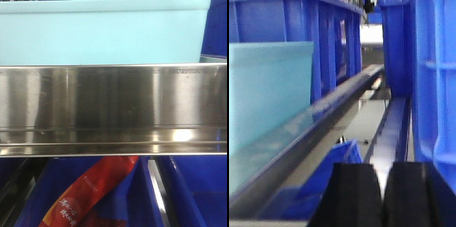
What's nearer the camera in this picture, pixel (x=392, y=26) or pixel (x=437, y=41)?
pixel (x=437, y=41)
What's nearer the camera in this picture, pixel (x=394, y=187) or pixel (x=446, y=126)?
pixel (x=394, y=187)
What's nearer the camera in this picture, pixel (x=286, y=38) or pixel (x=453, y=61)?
pixel (x=453, y=61)
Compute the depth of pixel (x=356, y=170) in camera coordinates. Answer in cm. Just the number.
11.1
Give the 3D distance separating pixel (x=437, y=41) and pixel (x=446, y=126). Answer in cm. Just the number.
5.6
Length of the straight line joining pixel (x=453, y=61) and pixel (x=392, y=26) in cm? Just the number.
43.6
